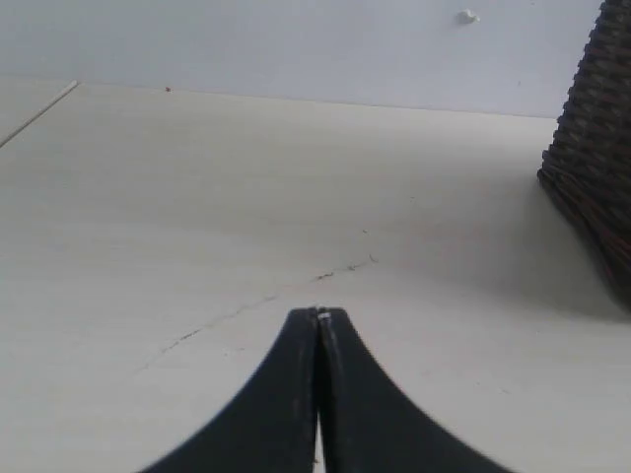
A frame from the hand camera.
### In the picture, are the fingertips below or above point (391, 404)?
Above

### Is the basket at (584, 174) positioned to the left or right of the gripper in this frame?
Right

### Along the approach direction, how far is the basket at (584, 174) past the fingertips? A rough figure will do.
33 centimeters

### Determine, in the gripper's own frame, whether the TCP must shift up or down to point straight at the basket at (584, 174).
Down

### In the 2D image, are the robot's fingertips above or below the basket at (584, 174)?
Below

